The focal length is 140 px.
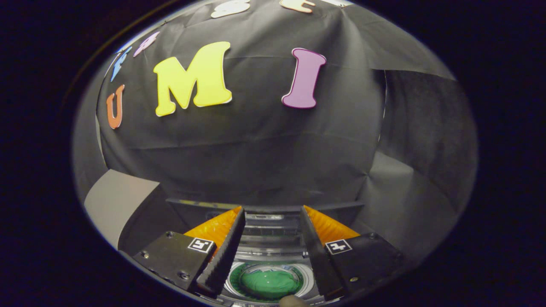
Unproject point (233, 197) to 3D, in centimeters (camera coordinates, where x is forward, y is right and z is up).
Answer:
(68.3, -23.1, -25.5)

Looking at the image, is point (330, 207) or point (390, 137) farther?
point (390, 137)

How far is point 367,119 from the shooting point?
450mm

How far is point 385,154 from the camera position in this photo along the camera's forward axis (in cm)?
42.9

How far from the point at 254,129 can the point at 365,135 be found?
45.7cm

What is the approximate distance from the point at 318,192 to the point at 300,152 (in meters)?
0.28

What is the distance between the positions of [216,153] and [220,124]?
14.9cm

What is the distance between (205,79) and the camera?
361 millimetres

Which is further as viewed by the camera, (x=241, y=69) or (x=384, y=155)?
(x=384, y=155)

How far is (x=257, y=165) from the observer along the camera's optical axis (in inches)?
23.73

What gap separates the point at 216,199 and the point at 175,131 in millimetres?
469

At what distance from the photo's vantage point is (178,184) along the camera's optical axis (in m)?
0.61

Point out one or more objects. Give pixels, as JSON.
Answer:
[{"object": "grey panel", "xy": [117, 204]}, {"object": "green garment", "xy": [269, 282]}, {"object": "dark flat band", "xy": [341, 207]}, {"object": "small top-loading washing machine", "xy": [273, 251]}]

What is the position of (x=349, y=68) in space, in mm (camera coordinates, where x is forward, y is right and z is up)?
(375, 290, 400)

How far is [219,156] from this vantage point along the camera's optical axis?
0.55 m

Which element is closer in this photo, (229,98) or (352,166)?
(229,98)

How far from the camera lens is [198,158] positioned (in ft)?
1.78

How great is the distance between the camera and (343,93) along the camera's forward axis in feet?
1.44
